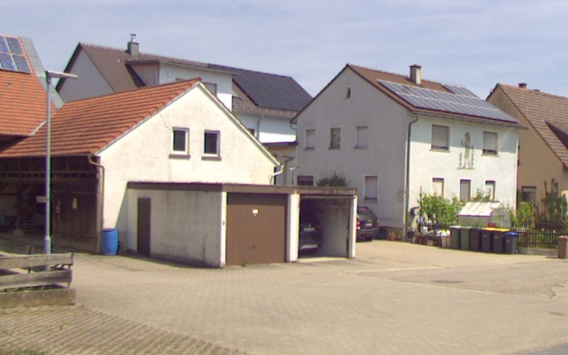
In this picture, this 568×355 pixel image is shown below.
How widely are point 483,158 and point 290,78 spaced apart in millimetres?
17186

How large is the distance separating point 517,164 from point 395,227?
16900 mm

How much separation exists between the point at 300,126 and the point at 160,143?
55.0 feet

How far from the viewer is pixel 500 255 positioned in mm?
29949

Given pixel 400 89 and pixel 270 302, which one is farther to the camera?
pixel 400 89

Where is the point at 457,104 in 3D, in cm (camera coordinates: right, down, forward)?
(988, -395, 3984)

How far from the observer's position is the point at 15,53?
130 ft

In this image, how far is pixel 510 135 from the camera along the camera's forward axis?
42.5 metres

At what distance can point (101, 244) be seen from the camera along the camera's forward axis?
83.3 ft

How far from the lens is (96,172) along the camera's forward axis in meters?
25.5

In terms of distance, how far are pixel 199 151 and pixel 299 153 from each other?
1517cm

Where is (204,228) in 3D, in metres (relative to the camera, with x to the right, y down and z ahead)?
(-2.49, 1.53, 22.20)

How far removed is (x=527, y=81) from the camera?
174ft

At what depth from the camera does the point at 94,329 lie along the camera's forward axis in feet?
34.6

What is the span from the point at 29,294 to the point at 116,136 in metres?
13.5

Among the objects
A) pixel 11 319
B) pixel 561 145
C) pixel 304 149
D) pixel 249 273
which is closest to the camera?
pixel 11 319

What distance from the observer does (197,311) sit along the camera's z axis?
41.2ft

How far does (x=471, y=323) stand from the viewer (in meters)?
11.7

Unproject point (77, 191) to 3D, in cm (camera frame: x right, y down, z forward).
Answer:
(-778, 53, 2679)

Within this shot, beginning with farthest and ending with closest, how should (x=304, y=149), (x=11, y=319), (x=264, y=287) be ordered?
1. (x=304, y=149)
2. (x=264, y=287)
3. (x=11, y=319)

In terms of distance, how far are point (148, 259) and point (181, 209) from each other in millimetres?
2022

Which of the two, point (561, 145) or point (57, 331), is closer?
point (57, 331)

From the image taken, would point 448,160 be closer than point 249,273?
No
